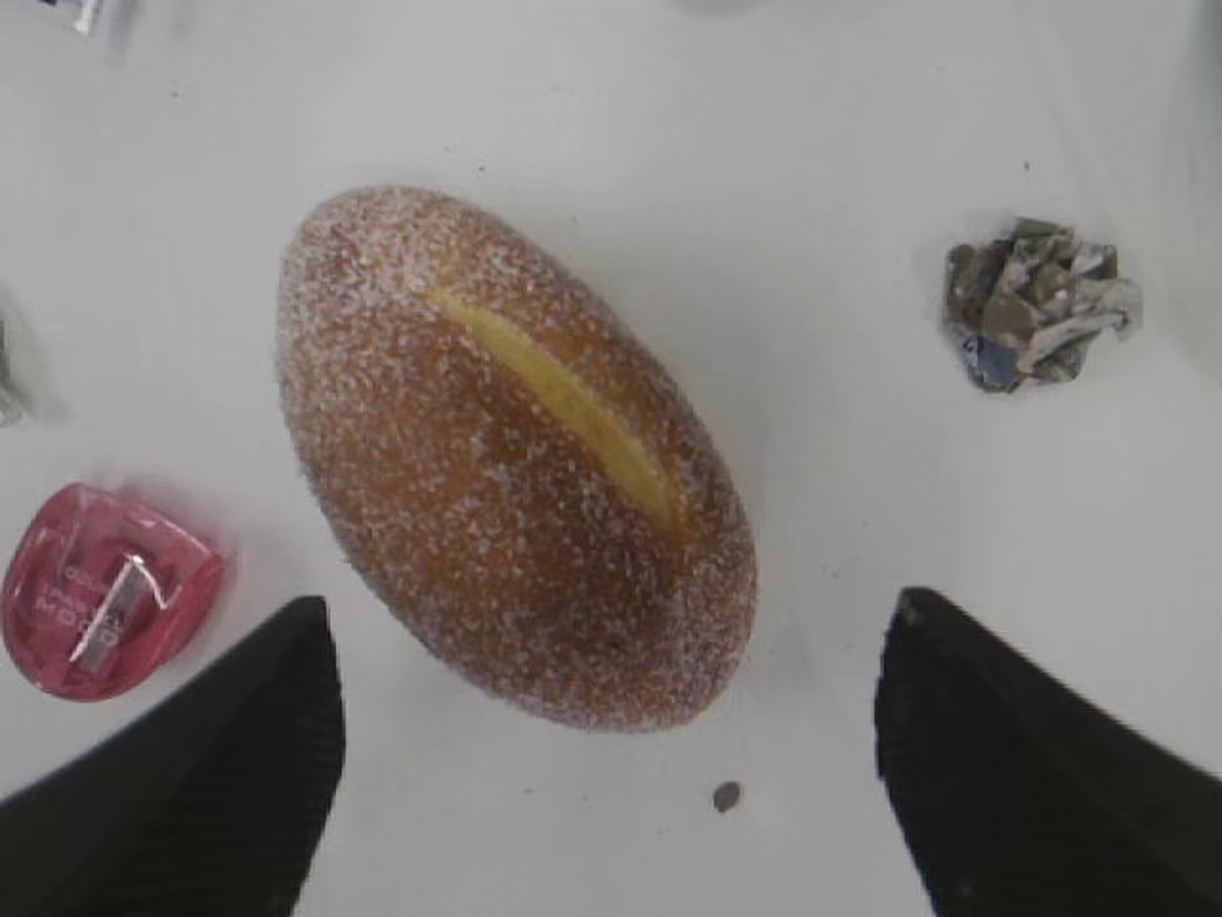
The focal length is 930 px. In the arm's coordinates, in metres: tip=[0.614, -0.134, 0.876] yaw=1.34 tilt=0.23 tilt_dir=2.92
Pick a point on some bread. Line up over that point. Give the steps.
Bread: at (512, 455)
Spot straight below the gripper: (603, 556)
Error right in the picture ≈ -0.013 m
Error up in the picture ≈ 0.015 m
Picture right, in the arm's axes = (cos(yaw), sin(yaw)) = (cos(1.34), sin(1.34)) = (0.229, 0.973)
Picture up, in the arm's axes = (-sin(yaw), cos(yaw)) = (-0.973, 0.229)
Move = error right × picture right + error up × picture up = -0.013 × (0.229, 0.973) + 0.015 × (-0.973, 0.229) = (-0.018, -0.009) m
Goal = tip + move = (0.614, -0.134) + (-0.018, -0.009) = (0.596, -0.143) m
Distance to move = √((-0.018)² + (-0.009)²) = 0.02012 m
Lined up to begin with (within 0.02 m)? 0.02012 ≥ 0.02, so no
